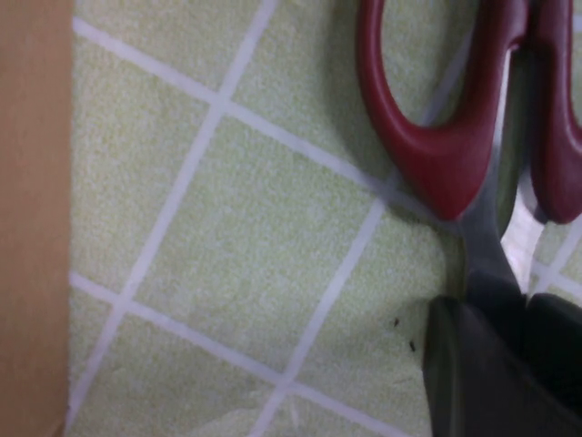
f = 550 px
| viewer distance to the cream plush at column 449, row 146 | Cream plush not visible. |
| point-to-point distance the spot at pixel column 42, row 106–the spot at pixel column 114, row 58 | 1.8 centimetres. |
| depth to the spot at pixel column 301, row 166 | 11.7 centimetres. |
| camera range to the red handles at column 427, row 137 | 10.5 centimetres. |
